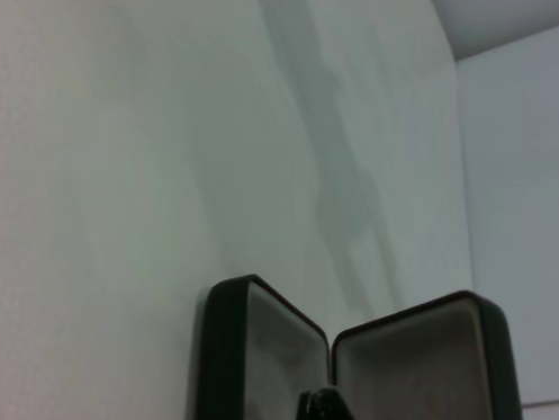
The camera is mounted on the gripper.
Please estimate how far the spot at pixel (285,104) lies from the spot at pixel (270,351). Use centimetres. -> Roughly 12 cm.
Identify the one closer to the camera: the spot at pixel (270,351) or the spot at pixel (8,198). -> The spot at pixel (8,198).
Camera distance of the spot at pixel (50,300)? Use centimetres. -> Roughly 14 cm.
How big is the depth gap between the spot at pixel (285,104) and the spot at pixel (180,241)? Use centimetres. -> Roughly 9 cm.
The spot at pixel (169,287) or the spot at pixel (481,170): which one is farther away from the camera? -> The spot at pixel (481,170).
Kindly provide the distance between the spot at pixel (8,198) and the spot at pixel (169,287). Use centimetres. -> Roughly 6 cm.
